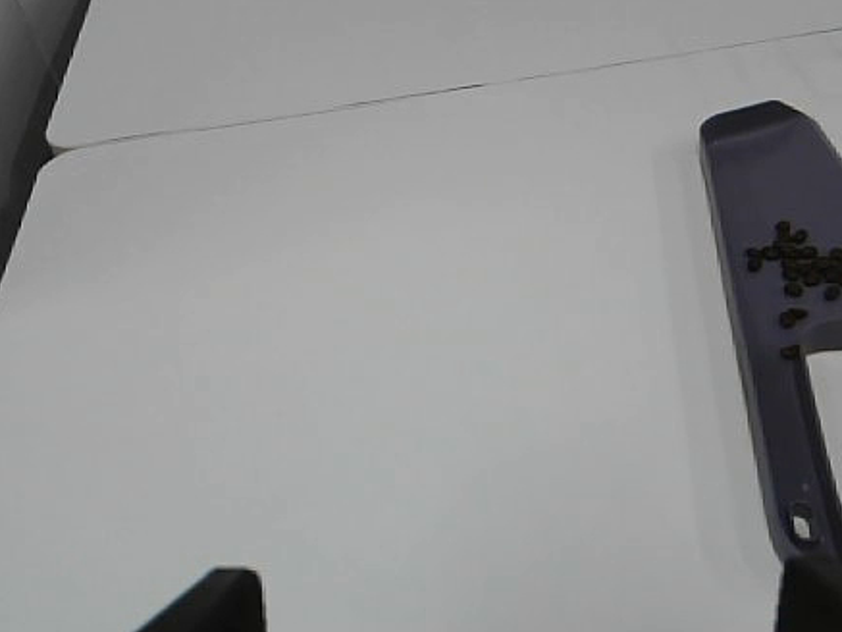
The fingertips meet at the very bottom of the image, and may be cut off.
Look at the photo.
From the hand's current position, the dustpan handle at [802, 480] is to the right.
In the pointing direction, the distance still to close between the jaws and the dustpan handle at [802, 480] is 10.7 inches.
